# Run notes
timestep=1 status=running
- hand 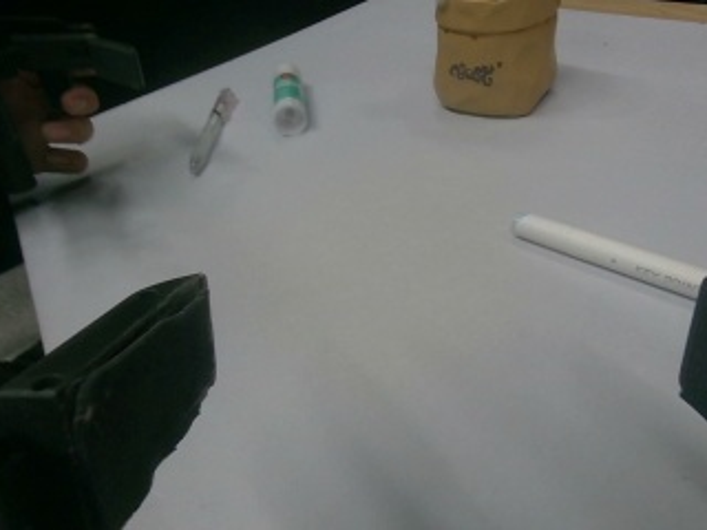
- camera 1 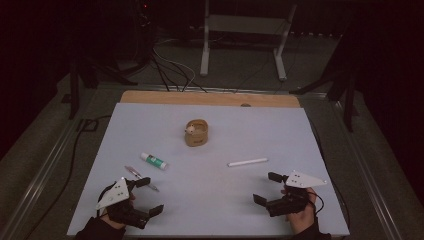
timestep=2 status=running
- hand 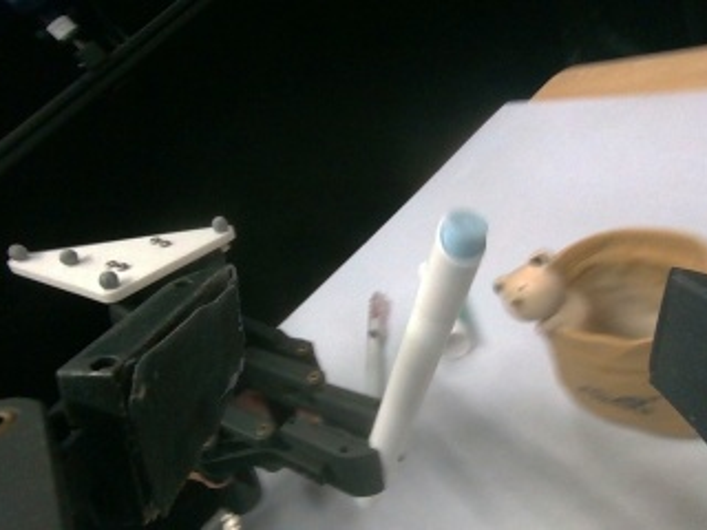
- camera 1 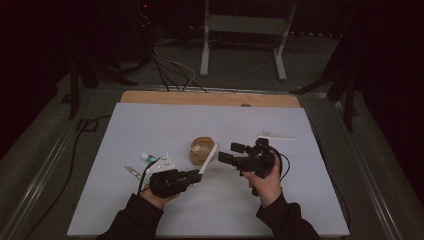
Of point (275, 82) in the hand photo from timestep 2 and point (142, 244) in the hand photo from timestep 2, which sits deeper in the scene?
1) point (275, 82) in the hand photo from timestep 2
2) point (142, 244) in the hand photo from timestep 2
1) point (275, 82) in the hand photo from timestep 2
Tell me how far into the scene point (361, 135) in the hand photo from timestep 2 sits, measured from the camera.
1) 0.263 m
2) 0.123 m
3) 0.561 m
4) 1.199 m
4) 1.199 m
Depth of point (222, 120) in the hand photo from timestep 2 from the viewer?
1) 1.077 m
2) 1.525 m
1) 1.077 m
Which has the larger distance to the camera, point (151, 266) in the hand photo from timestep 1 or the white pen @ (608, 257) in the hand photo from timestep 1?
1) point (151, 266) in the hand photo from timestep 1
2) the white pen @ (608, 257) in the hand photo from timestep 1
1) point (151, 266) in the hand photo from timestep 1
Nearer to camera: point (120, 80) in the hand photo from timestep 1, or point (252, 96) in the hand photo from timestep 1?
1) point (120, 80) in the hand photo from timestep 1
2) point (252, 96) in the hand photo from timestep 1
1) point (120, 80) in the hand photo from timestep 1
